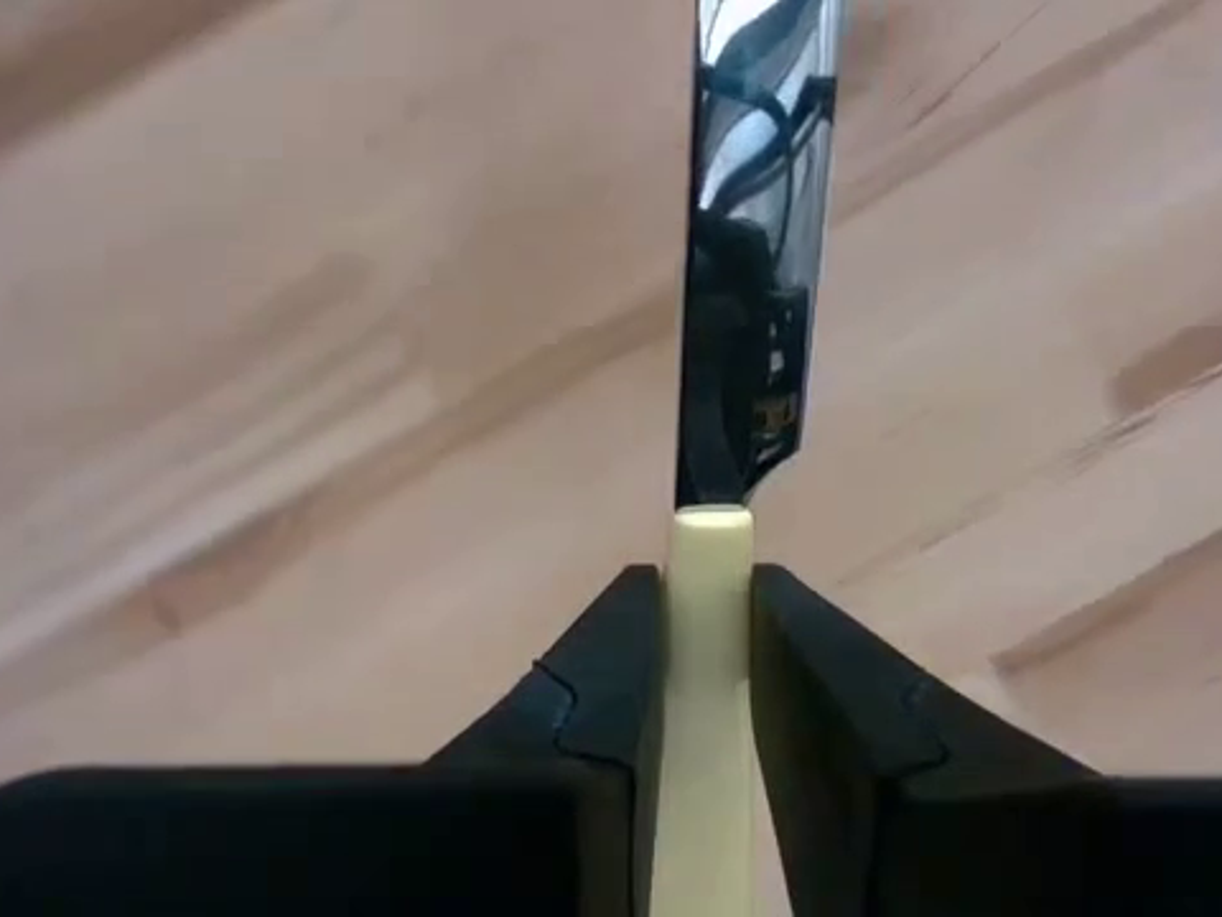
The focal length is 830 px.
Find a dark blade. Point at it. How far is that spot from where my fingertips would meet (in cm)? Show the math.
Where the fingertips would meet: at (716, 611), depth ≈ 11.0 cm
Dark blade: at (767, 39), depth ≈ 9.3 cm
Ahead = object depth − fingertip depth = 9.3 − 11.0 = -1.7 cm
Right of the fingertips ≈ 0.4 cm
Down from the fingertips ≈ -6.8 cm
Total distance = √(ahead² + right² + down²) = √((-1.7)² + 0.4² + (-6.8)²) = 7.0 cm
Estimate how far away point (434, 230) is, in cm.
17.8
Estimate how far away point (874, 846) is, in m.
0.062
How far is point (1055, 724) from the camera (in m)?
0.233
